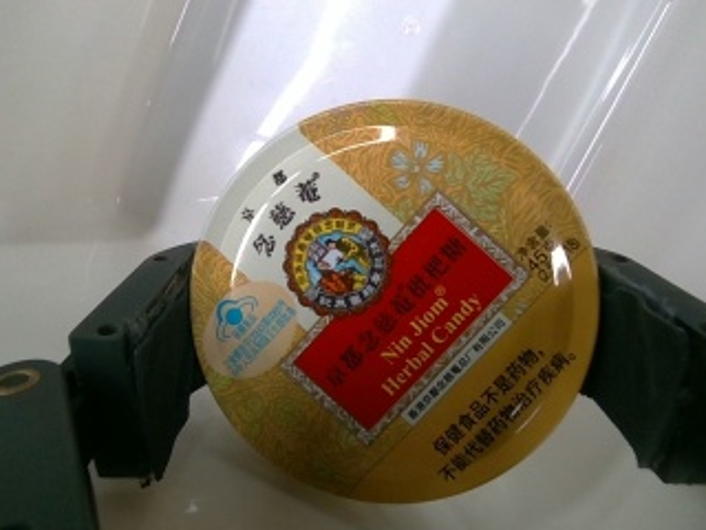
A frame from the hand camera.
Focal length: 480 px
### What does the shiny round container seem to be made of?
Metal

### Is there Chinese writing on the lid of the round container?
Yes, there is Chinese writing on the lid.

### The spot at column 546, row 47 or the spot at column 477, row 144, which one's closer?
the spot at column 477, row 144

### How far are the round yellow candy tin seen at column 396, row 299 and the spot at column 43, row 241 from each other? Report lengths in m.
0.173 m

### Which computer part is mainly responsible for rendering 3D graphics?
The graphics card (GPU)

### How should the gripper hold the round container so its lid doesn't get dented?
Grip it gently by opposite sides of its rim without squeezing too hard.

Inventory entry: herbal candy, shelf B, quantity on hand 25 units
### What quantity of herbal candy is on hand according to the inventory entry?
25 units

